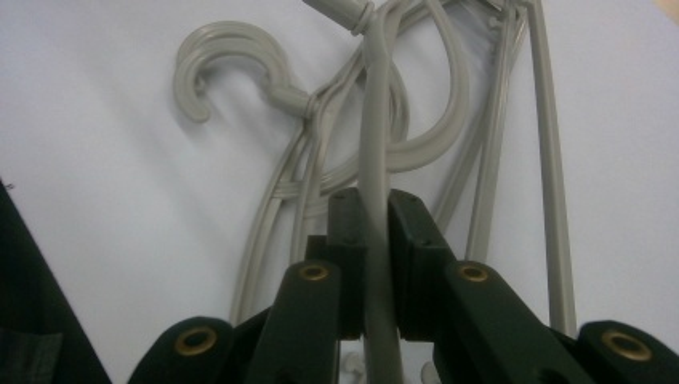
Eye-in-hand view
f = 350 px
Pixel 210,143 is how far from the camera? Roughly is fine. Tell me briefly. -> It's roughly 20 cm from the lens.
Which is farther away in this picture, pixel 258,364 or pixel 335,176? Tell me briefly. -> Farther: pixel 335,176
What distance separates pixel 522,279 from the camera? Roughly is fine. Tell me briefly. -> Its depth is about 20 cm.
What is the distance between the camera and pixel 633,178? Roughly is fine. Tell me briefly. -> 24 cm, roughly.
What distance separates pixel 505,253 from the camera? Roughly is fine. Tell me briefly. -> Somewhere near 21 cm.
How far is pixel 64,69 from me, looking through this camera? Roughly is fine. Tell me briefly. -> Around 20 cm.
